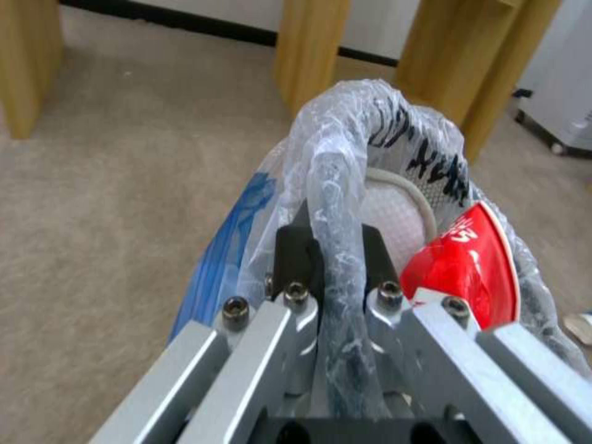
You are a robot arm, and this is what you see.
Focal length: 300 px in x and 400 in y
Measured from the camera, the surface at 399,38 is 147.3 cm away.
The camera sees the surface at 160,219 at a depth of 55.5 cm.
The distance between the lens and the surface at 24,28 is 58.7 cm.
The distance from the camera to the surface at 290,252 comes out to 10.2 cm.
